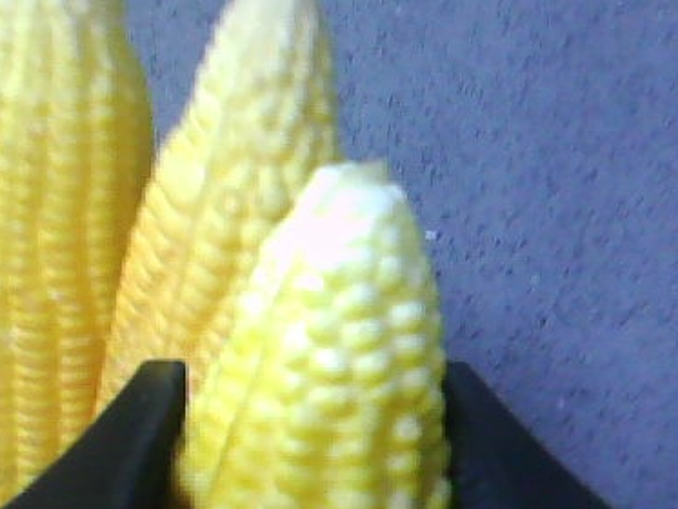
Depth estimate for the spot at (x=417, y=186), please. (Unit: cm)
About 39.4 cm.

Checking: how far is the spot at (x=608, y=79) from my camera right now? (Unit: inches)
About 16.4 in.

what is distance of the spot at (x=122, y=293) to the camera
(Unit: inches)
I'd say 6.8 in.

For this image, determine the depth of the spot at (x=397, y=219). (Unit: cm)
Close to 9.8 cm.

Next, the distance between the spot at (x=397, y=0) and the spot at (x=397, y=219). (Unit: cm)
approx 39.0 cm

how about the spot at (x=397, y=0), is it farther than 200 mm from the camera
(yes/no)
Yes.

